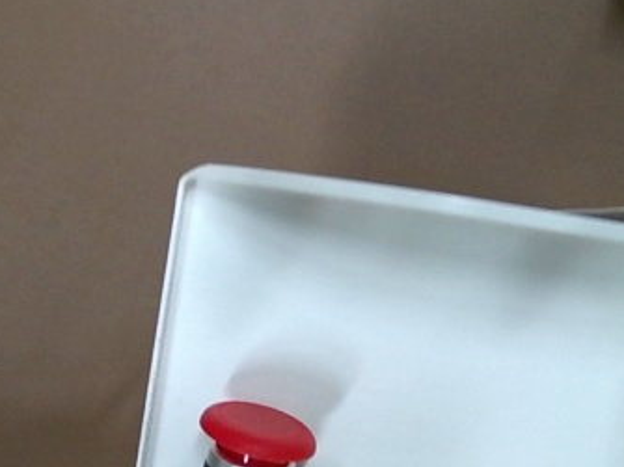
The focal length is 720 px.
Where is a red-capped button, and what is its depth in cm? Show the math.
Location: (261, 438)
Endpoints: (201, 417), (312, 454)
Size in pixels = sqrt((312 - 201)^2 + (454 - 417)^2) = 117 px
True size: about 3.8 cm
Depth = focal length * true size / size in pixels = 720 * 3.8 / 117 = 23.4 cm
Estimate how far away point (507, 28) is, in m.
0.376
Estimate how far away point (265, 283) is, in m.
0.252
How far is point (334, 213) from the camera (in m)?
0.240
